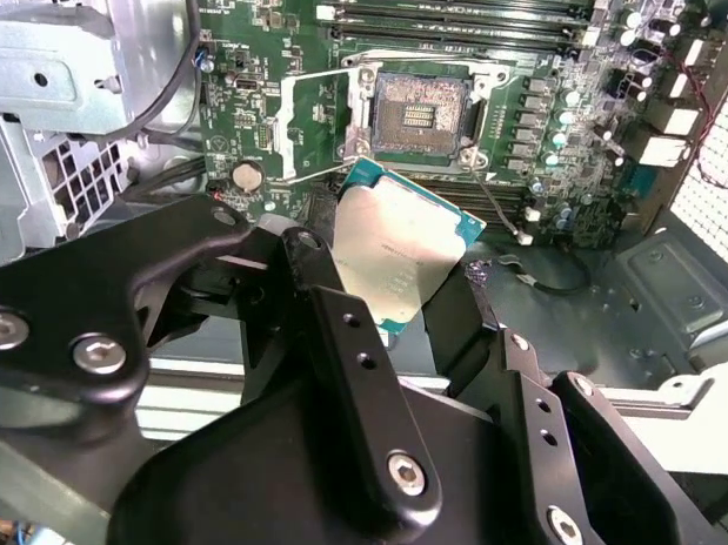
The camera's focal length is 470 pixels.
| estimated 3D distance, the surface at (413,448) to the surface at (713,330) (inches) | 9.2 |
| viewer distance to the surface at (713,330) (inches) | 9.1 |
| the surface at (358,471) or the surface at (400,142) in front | surface at (358,471) |
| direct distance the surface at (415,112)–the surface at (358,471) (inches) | 10.7 |
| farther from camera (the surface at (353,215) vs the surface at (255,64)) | surface at (255,64) |
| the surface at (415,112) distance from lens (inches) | 11.7 |
